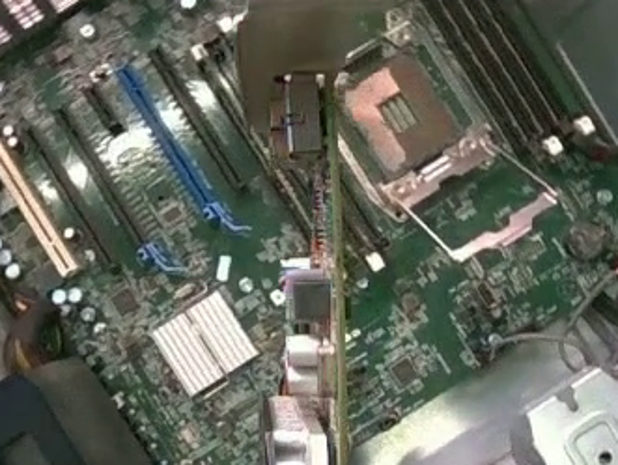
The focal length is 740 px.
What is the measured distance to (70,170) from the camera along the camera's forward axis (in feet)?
1.31

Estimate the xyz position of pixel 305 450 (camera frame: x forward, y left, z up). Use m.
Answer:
(0.135, 0.001, -0.041)

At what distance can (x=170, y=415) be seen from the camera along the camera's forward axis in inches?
15.44

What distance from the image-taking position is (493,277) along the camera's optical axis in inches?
16.27

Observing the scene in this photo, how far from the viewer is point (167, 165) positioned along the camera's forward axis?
40.5cm

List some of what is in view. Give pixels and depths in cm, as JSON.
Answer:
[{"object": "gpu", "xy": [310, 391], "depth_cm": 14.9}, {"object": "open CPU socket", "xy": [413, 129], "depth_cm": 41.6}, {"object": "motherboard", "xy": [488, 288], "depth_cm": 39.9}]

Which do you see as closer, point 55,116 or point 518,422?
point 518,422

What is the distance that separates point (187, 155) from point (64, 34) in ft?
0.32

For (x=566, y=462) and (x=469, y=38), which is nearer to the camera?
(x=566, y=462)

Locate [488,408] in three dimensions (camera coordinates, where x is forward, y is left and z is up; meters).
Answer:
(0.419, -0.102, -0.100)

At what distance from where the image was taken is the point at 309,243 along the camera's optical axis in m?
0.41

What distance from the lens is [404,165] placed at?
413 millimetres

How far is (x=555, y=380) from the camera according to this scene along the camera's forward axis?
0.42m

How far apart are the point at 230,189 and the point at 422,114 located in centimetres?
11.3

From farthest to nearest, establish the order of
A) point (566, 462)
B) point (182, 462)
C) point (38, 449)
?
point (182, 462) → point (566, 462) → point (38, 449)

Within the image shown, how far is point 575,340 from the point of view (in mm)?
424

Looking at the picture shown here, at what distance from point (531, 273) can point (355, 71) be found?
0.485 feet

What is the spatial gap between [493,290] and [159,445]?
203 millimetres
